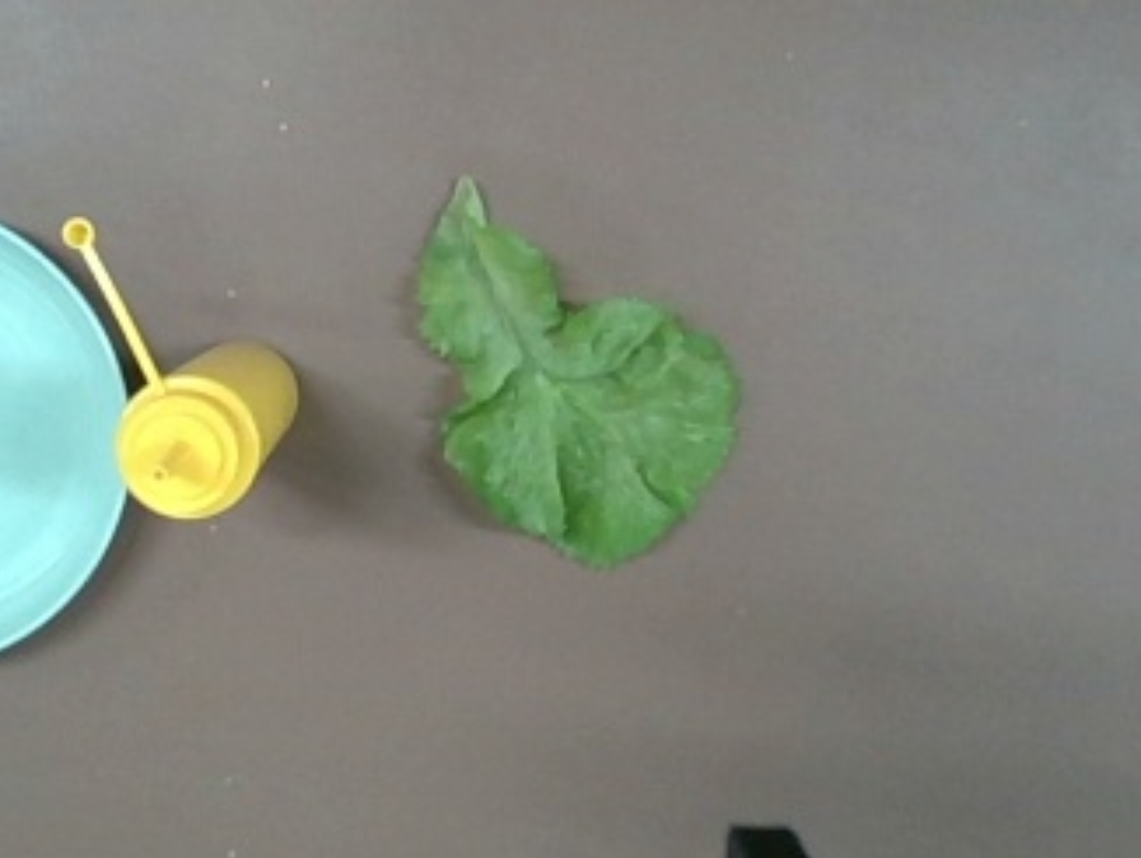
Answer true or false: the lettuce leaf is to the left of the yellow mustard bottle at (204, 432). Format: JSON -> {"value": "false"}
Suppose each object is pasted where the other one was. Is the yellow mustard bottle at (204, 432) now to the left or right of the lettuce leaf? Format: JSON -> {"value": "right"}
